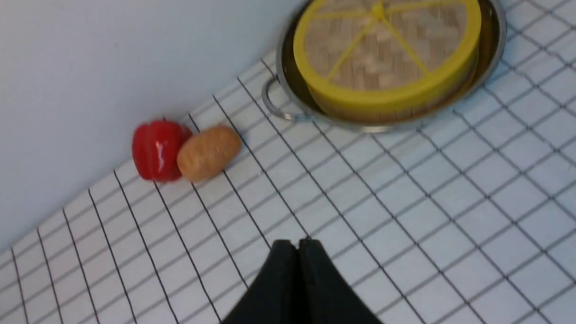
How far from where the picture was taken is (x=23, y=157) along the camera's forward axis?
53.5 centimetres

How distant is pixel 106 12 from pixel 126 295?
342mm

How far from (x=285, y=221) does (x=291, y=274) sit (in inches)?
16.78

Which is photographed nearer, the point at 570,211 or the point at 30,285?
the point at 570,211

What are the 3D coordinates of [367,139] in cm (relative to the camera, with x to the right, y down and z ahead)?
(10.2, -2.9, 53.8)

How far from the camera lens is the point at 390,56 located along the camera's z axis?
46.7 cm

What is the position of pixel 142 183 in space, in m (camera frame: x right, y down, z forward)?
(-0.210, 0.030, 0.611)

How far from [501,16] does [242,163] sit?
364 millimetres

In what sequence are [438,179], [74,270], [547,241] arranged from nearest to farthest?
[547,241], [438,179], [74,270]

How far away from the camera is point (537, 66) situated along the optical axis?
20.54 inches

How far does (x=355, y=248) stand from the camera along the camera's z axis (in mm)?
479

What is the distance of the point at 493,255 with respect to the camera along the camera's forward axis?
1.427 ft

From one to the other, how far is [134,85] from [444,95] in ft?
1.259

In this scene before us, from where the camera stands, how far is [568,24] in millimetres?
538

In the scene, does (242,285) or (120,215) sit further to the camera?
(120,215)

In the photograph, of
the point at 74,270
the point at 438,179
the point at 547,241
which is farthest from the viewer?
the point at 74,270

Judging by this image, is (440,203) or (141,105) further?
(141,105)

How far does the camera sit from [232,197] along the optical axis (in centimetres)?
55.7

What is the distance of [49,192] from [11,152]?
91mm

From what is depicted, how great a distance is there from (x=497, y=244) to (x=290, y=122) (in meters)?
0.294

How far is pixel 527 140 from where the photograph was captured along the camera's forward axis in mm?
481

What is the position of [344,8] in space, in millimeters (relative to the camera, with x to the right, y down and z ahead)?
(70, -191, 529)

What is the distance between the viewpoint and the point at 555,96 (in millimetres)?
497
